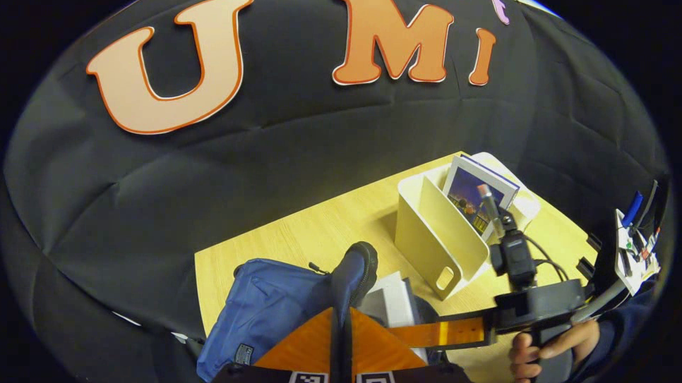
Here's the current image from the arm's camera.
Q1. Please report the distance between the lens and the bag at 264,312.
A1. Roughly 0.300 metres.

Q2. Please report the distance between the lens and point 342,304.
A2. Roughly 0.129 metres.

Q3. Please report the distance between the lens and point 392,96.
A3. Roughly 0.506 metres.

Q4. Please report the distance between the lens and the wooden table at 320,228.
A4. Roughly 0.604 metres.

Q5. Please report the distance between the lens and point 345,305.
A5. Roughly 0.129 metres.

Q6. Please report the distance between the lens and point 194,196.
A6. Roughly 0.438 metres.

